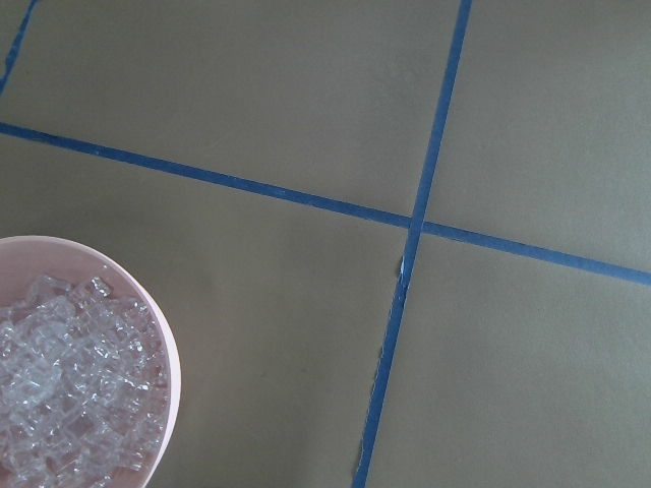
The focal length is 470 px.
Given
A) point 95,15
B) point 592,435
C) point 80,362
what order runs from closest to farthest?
point 80,362, point 592,435, point 95,15

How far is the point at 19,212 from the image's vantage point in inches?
16.19

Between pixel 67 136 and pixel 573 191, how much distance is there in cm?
44.9

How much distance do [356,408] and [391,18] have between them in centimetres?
34.9

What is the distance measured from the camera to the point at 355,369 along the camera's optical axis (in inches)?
14.91

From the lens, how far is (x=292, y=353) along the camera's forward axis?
15.05 inches

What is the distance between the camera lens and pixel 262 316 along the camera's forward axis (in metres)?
0.389

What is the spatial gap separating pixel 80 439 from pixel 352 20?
16.33 inches

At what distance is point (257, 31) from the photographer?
1.446 ft

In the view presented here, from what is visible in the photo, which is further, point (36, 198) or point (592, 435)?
point (36, 198)

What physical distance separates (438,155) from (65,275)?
0.317 meters

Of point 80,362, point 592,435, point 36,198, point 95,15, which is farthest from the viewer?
point 95,15

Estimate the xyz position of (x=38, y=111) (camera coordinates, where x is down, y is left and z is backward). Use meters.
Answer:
(-0.120, 0.265, -0.430)

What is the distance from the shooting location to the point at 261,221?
0.405 m

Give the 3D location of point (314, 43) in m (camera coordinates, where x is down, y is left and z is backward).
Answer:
(-0.185, 0.011, -0.437)

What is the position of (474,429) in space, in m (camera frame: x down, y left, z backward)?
(0.147, -0.116, -0.368)

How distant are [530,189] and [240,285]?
0.855 feet

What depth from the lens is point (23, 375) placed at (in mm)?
331

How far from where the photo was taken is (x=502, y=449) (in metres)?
0.364

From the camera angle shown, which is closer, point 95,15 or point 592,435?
point 592,435

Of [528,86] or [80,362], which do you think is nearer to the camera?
[80,362]

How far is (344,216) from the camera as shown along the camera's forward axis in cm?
40.4

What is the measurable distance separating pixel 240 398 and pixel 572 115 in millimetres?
374
